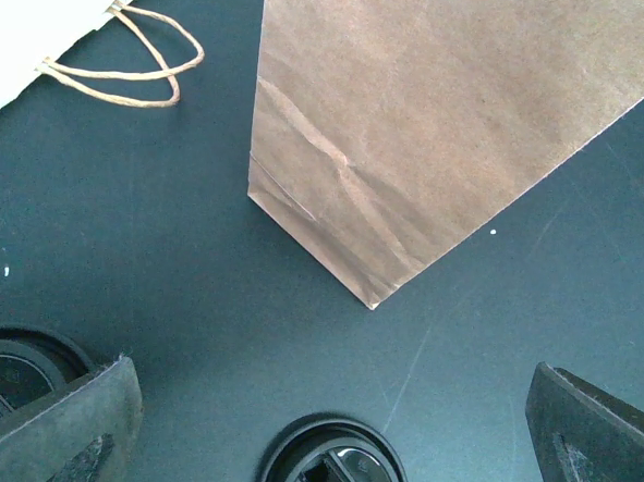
please estimate depth for the point at (566, 64)
In centimetres, please. A rough figure will do. Just the number.
10

Is the point at (260, 197) further back in the scene than the point at (268, 27)?
yes

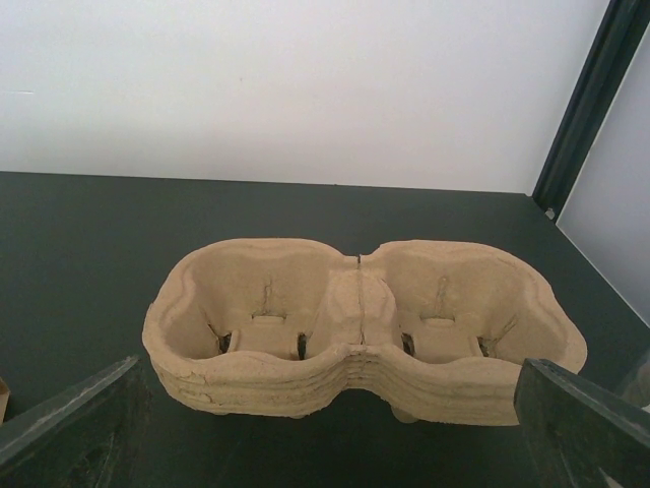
please estimate depth for the point at (232, 93)
In centimetres, please. A rough figure will do. Just the number.
45

Is the point at (364, 123) further back in the scene than the point at (266, 302)?
yes

